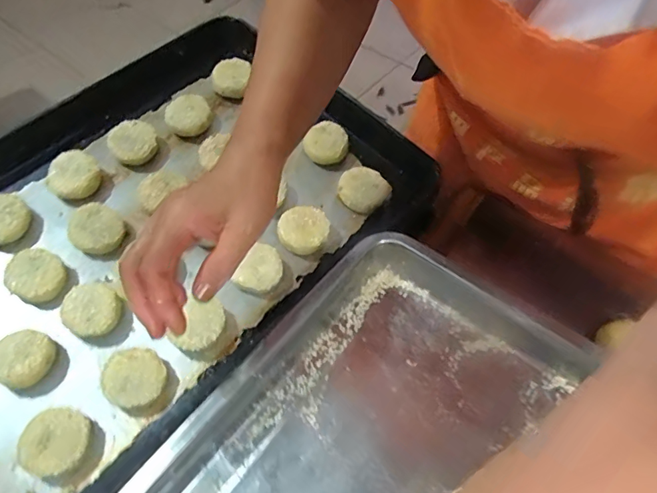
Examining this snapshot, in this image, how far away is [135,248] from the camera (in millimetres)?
333

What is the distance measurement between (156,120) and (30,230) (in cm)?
20.0

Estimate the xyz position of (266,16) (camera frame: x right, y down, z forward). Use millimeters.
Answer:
(-52, -193, 403)

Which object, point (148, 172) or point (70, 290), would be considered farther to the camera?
point (148, 172)

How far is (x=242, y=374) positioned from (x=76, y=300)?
22.0 cm

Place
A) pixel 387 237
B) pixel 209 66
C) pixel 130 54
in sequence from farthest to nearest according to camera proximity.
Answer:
1. pixel 130 54
2. pixel 209 66
3. pixel 387 237

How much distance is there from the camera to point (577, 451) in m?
0.247

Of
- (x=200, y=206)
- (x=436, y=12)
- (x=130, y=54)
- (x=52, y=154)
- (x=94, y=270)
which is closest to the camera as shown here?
(x=436, y=12)

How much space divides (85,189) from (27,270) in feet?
0.391

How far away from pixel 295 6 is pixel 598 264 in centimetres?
42.8

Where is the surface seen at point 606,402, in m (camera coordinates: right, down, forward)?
(0.142, 0.080, 0.249)

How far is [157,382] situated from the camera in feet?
1.520

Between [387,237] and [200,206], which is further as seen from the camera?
[387,237]

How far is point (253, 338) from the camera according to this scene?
1.671 feet

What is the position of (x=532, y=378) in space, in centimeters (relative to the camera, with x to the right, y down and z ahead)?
(18.0, 11.6, 42.9)

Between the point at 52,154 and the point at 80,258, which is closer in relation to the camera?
the point at 80,258

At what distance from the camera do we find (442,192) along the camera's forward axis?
0.611 m

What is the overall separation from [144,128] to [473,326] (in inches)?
17.86

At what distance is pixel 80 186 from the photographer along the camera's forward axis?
562mm

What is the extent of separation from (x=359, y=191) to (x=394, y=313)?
0.601ft

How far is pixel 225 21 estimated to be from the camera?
684mm

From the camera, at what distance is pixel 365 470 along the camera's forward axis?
392mm

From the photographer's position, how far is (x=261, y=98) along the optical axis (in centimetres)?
37.8
